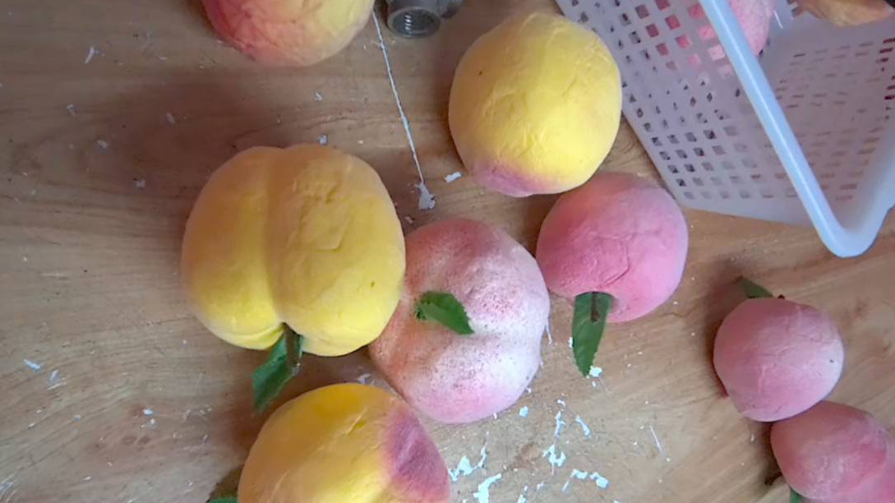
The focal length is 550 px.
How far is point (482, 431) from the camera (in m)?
0.297
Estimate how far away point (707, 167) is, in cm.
32.3
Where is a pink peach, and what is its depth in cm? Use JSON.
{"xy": [462, 378], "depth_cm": 21.1}
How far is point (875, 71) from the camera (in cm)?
37.5
